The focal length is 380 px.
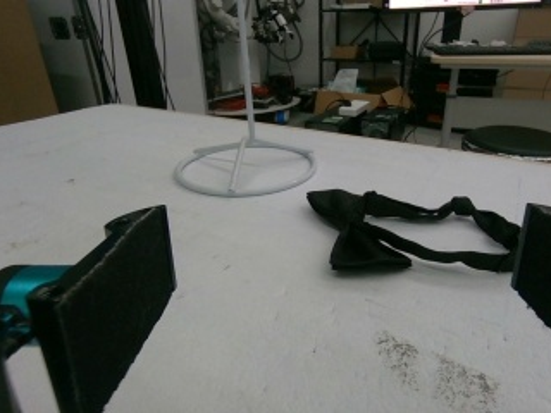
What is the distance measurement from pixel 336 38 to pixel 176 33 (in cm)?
149.7

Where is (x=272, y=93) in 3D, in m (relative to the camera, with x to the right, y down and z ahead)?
(-0.016, -0.948, 3.154)

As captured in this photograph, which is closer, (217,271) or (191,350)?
(191,350)

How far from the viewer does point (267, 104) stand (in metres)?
3.04

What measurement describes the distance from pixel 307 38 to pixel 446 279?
3329mm

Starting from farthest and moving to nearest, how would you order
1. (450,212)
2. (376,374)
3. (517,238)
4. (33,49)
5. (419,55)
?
(419,55) → (33,49) → (450,212) → (517,238) → (376,374)

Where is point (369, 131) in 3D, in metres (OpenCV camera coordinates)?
(0.448, -0.356, 1.754)

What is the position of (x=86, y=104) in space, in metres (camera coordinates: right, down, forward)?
(-1.105, -0.604, 2.279)

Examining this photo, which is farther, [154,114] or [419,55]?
[419,55]

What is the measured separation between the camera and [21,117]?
178.7 cm

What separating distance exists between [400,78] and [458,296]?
9.561ft

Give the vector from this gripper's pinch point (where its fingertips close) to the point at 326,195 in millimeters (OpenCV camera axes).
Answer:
(21, -15, 168)

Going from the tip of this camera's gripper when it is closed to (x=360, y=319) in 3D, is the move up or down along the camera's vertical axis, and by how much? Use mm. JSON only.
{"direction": "down", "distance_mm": 49}

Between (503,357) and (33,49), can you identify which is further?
(33,49)

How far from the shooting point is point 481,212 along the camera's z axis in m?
0.25

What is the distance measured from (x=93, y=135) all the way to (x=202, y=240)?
13.41 inches

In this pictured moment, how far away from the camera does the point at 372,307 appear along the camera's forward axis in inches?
7.39

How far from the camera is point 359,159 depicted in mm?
380

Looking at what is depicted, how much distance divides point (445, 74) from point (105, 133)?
2.47 m

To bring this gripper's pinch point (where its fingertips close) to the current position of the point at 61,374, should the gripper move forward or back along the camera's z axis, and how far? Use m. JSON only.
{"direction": "back", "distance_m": 0.054}

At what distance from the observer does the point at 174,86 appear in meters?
2.48

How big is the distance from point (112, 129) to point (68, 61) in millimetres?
2032

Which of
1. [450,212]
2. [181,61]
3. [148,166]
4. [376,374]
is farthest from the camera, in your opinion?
[181,61]

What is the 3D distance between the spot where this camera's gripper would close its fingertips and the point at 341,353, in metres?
0.08

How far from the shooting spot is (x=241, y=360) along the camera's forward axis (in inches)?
6.46

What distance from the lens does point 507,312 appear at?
6.99 inches

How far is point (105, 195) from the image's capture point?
0.33 metres
